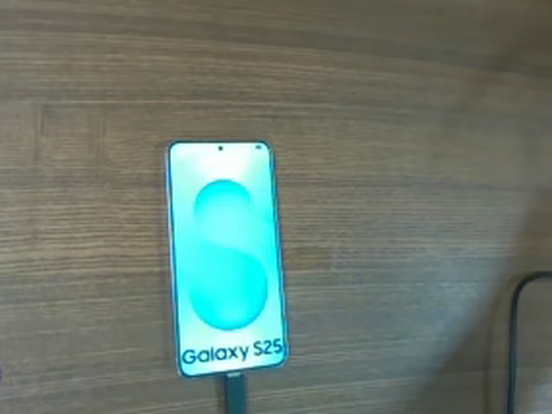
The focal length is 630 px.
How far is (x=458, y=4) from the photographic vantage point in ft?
1.637

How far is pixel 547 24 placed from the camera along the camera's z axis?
1.738 feet

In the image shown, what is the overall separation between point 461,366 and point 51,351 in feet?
0.916

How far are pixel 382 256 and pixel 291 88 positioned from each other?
13.5 centimetres

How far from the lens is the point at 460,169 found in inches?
18.83

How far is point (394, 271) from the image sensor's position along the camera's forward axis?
0.447m

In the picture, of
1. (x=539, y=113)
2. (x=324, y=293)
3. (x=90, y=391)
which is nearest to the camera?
(x=90, y=391)

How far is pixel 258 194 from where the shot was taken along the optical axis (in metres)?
0.412

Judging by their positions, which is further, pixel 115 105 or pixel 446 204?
pixel 446 204

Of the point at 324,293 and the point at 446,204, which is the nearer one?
the point at 324,293

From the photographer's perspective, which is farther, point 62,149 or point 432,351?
point 432,351

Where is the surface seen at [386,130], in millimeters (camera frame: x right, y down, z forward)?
(82, -57, 460)

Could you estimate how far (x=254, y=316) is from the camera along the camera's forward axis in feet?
1.317

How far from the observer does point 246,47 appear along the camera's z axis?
431 millimetres

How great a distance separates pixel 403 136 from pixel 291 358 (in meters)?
0.181

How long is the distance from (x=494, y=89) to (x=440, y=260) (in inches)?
5.93

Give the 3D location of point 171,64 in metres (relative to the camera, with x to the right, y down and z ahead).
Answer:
(-0.068, -0.094, 0.410)

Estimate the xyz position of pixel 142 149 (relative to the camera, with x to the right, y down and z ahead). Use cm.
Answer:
(-8.4, -3.6, 39.7)

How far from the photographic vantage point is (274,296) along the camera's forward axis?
0.408 metres

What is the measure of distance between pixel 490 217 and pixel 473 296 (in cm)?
6.4

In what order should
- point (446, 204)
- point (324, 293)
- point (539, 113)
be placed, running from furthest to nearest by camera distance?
point (539, 113) → point (446, 204) → point (324, 293)

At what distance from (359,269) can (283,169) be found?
0.087 m

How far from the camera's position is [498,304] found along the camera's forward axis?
47.4cm
